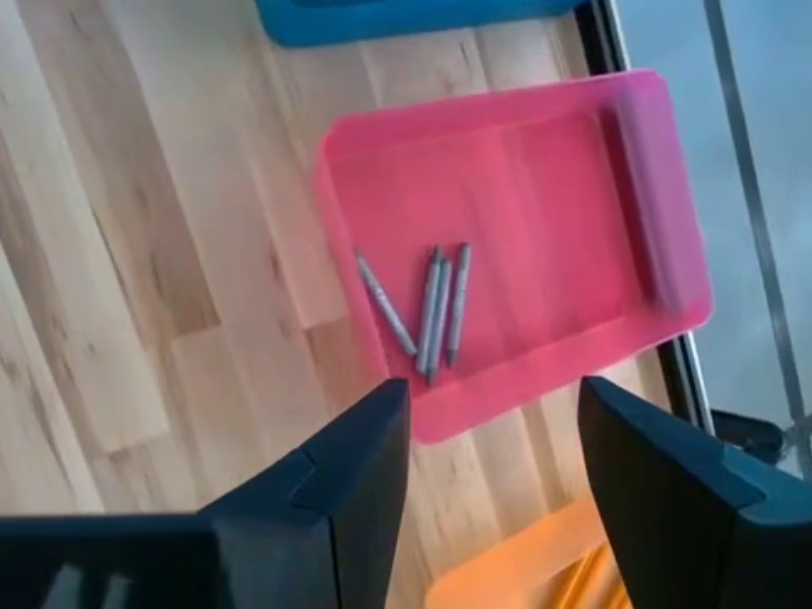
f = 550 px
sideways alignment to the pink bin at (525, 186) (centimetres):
right 4.5
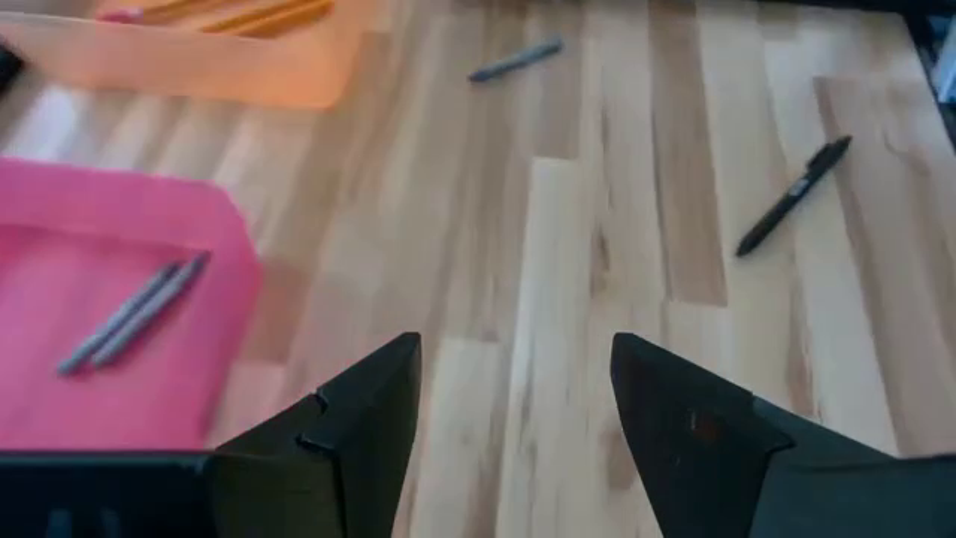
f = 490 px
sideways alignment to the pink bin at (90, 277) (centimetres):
left 26.2
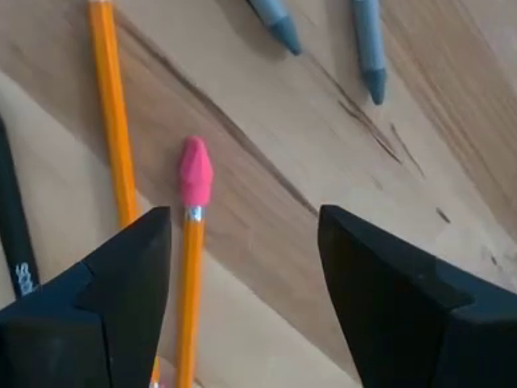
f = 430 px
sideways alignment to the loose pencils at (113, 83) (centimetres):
left 4.2
